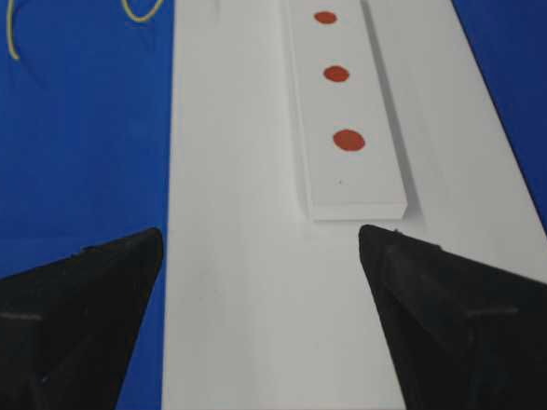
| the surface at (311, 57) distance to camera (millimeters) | 415 |
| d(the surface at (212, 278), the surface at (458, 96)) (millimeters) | 226 |
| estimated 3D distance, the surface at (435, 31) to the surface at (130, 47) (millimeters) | 234 |
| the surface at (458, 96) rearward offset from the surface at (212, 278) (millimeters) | 103 |
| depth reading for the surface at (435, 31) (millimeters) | 477 |
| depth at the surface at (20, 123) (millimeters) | 393 |
